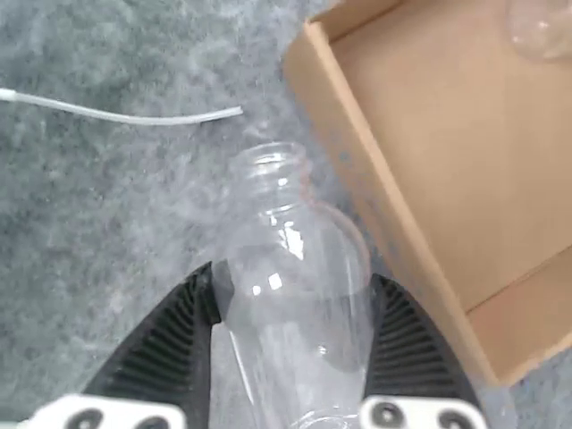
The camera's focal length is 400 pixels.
Query: the camera and the box at 420,179 less than 300 mm apart? Yes or no?
Result: yes
Query: the camera and pixel 514,79 less than 100 mm apart? Yes or no?
Result: no
Query: the camera and pixel 213,120 less than 100 mm apart? Yes or no?
Result: no
Query: the camera and pixel 283,98 less than 80 mm apart? Yes or no?
Result: no
Query: the camera and pixel 200,78 less than 400 mm apart? Yes or no?
Result: yes
Query: the camera and pixel 400,71 less than 300 mm apart? Yes or no?
Result: yes
Query: Pixel 147,267 is how far from the camera? In mm, please. Roughly is fine. Number only.
Result: 191
Query: Quick one: depth of pixel 518,76? In mm, please. Roughly is fine. Number only.
Result: 209
